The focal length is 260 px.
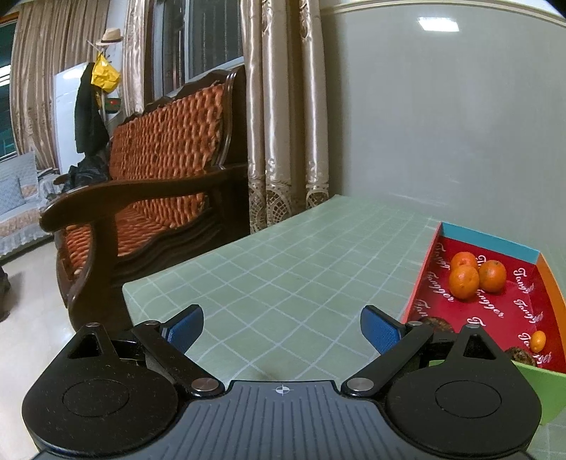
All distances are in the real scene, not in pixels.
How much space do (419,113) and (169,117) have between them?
943mm

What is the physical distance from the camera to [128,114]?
150.9cm

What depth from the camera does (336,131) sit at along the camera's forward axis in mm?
658

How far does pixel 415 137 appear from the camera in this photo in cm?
52.2

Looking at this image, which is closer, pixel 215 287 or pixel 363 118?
pixel 215 287

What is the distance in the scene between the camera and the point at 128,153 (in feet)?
4.402

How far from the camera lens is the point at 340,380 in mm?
178

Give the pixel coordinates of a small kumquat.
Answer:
[538,341]

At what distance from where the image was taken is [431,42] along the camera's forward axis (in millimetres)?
397

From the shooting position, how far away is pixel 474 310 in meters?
0.229

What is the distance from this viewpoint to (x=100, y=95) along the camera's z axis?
1.552 m

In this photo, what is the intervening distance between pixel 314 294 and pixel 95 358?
0.241 m

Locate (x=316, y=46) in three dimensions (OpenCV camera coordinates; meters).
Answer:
(0.082, -0.487, 0.518)

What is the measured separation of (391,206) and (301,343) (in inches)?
17.88

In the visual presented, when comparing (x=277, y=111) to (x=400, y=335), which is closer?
(x=400, y=335)

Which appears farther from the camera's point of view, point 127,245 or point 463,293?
point 127,245

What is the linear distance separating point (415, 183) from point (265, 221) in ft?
1.288

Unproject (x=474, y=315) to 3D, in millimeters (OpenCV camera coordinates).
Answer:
(207, 77, 224)
